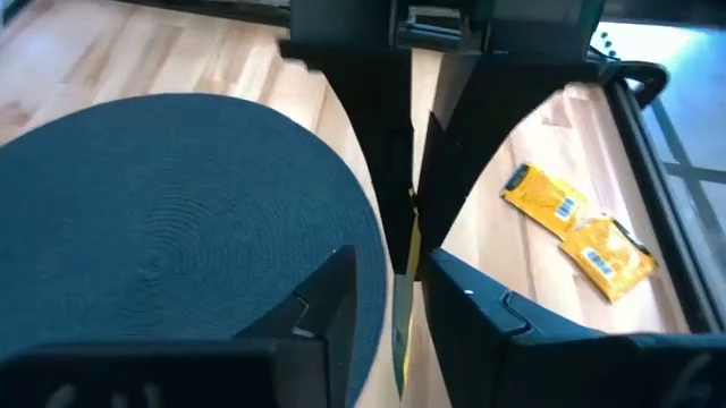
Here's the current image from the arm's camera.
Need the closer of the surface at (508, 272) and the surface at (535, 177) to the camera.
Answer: the surface at (508, 272)
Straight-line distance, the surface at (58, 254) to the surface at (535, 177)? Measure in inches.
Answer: around 17.2 inches
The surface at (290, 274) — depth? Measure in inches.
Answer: around 11.9 inches
